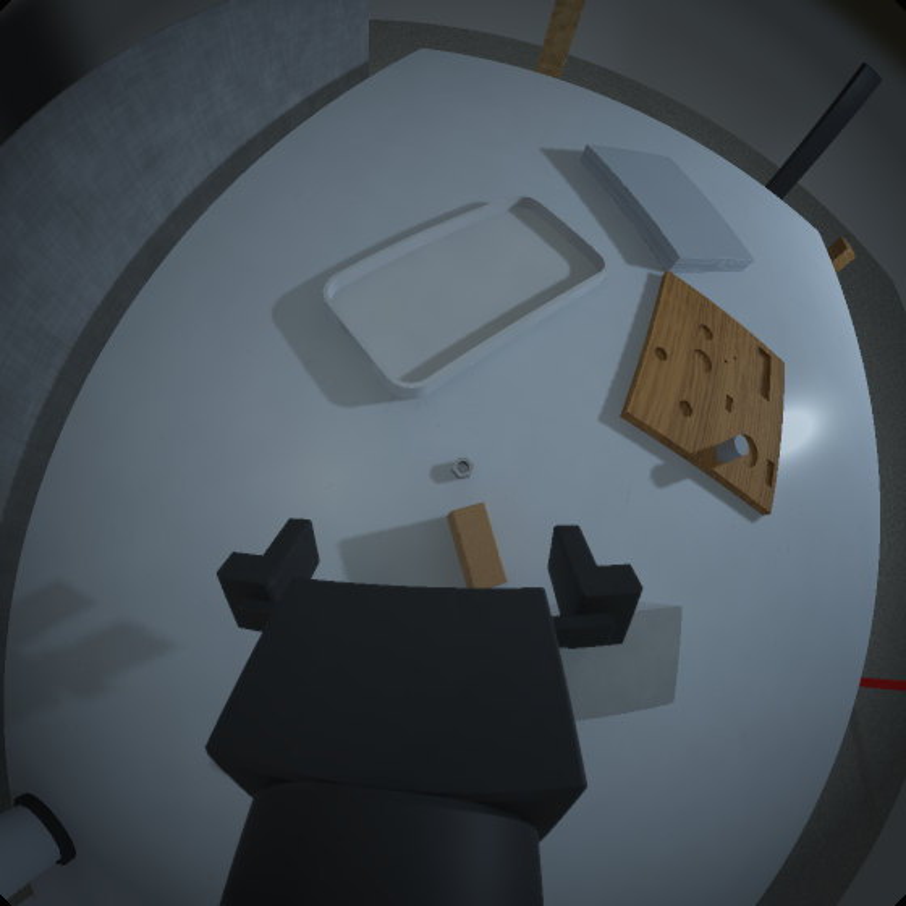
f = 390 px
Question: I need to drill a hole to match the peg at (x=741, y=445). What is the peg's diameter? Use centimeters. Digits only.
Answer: 1.8

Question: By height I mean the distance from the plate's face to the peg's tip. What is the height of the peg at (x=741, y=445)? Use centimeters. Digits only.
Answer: 2.5

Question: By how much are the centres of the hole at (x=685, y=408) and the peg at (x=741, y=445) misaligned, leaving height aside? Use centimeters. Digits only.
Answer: 5.3

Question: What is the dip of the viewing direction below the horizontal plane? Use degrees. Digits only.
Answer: 73

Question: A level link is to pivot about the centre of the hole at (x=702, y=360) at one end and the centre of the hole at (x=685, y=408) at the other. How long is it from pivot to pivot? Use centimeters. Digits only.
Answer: 6.3

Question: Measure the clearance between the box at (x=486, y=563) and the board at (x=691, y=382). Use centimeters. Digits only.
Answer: 13.9

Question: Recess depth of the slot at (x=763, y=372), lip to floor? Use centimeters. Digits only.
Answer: 0.6

